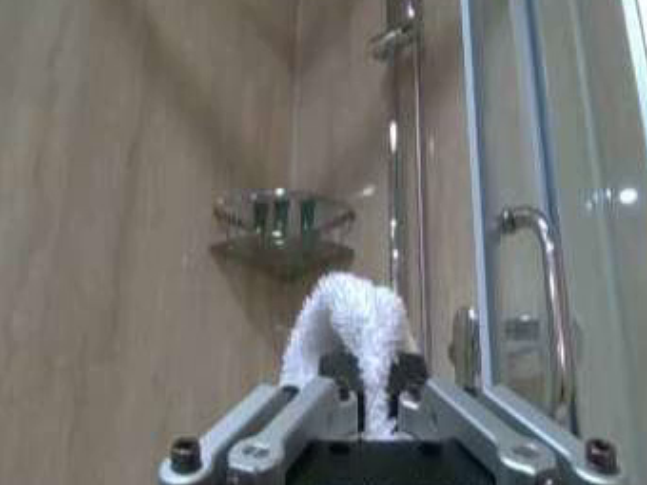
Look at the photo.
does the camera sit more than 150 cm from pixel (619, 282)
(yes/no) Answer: no
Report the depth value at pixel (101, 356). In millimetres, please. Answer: Its depth is about 1158 mm.
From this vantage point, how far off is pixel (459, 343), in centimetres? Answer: It's about 102 cm away.
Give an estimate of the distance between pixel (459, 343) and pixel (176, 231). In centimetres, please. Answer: Just about 63 cm.
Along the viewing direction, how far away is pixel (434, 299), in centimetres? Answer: The depth is 117 cm.
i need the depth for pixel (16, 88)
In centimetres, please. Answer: It's 113 cm away.
